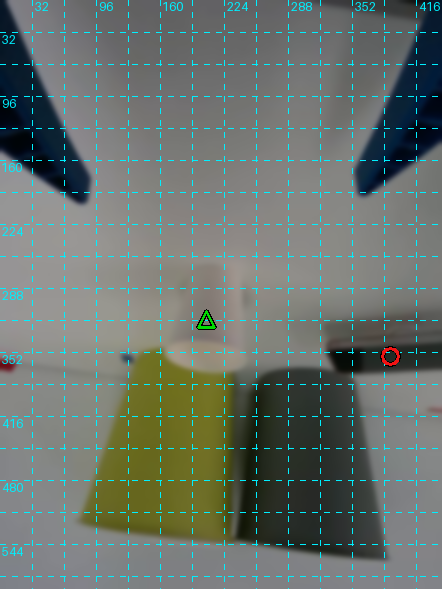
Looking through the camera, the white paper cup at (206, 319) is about 295 millimetres away.
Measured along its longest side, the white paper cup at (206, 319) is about 99 millimetres.
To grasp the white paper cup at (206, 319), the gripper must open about 59 millimetres.
